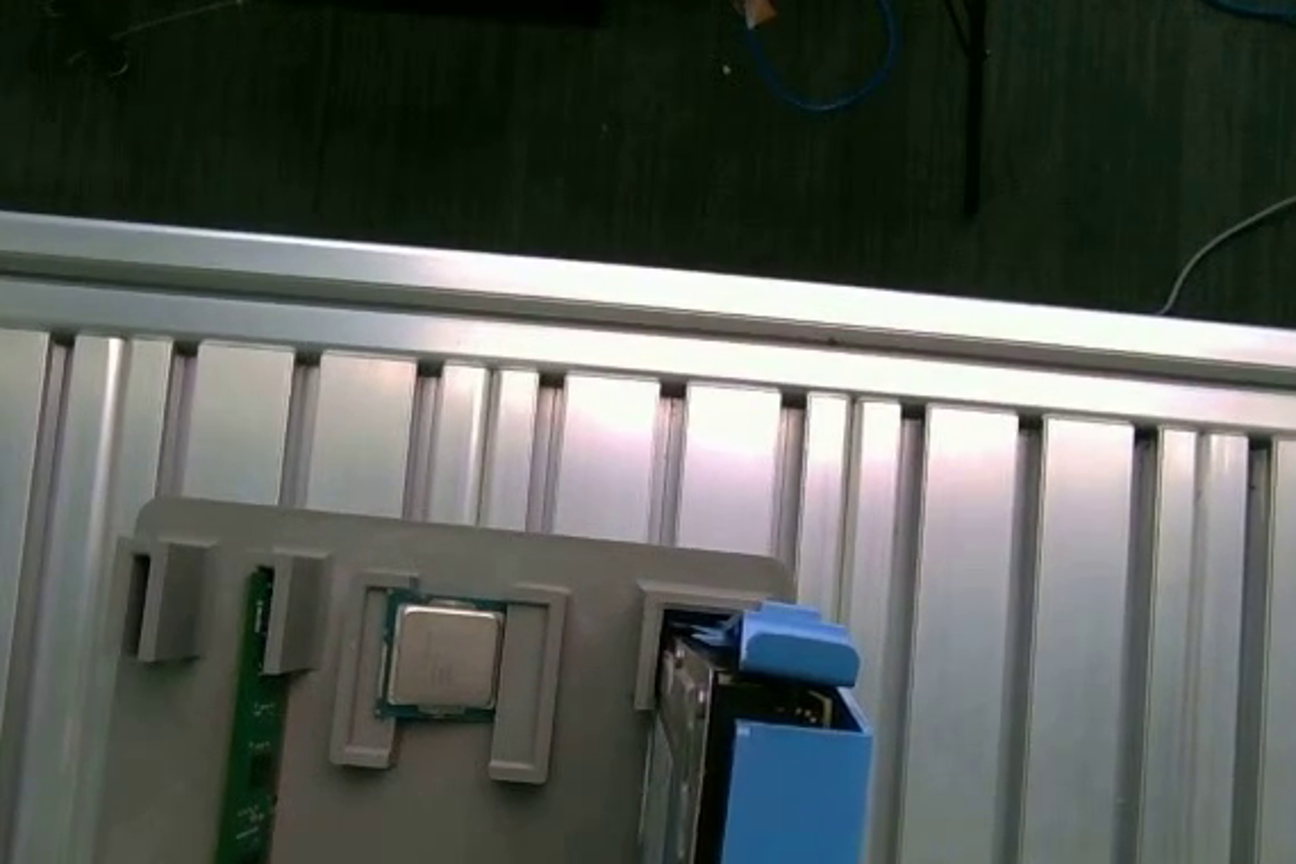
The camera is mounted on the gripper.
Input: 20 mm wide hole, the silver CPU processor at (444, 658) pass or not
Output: No
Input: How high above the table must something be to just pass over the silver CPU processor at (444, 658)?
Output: Its top is 19 mm up.
